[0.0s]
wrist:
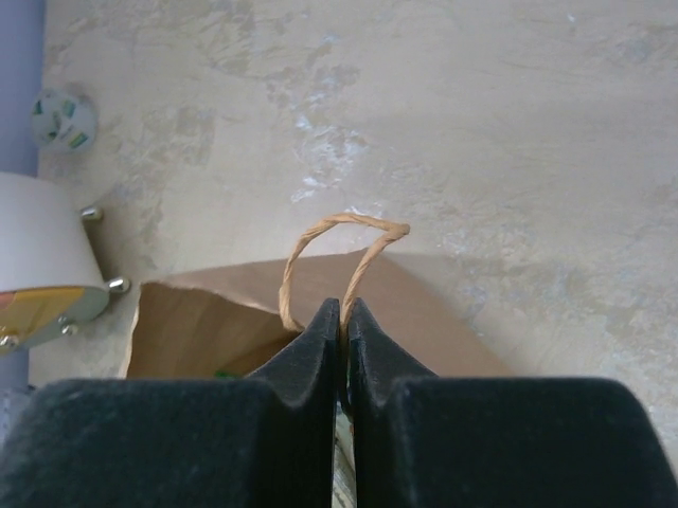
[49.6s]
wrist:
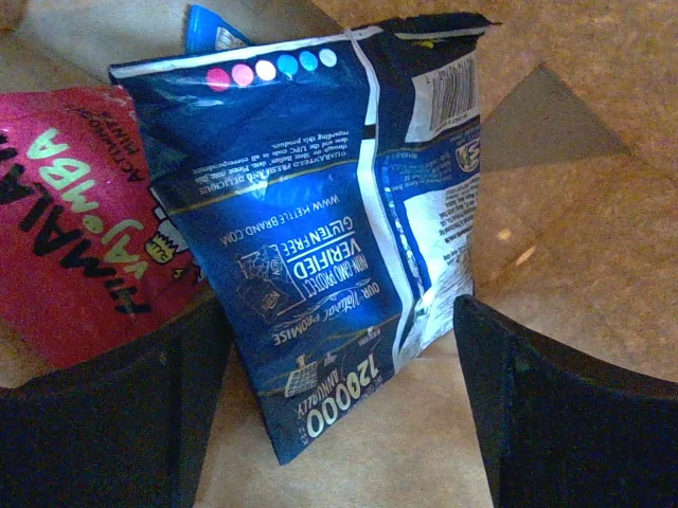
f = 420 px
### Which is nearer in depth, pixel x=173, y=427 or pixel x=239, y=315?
pixel x=173, y=427

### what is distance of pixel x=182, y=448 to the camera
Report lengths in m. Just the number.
0.104

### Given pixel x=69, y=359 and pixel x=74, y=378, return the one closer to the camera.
pixel x=74, y=378

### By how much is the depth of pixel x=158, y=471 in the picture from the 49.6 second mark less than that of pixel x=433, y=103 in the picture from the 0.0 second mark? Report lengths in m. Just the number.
0.353

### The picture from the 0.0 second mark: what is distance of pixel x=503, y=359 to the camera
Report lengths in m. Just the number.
0.423

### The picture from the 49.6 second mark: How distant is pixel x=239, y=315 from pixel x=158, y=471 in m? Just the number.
0.045

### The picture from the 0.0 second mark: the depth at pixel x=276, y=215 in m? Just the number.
0.527

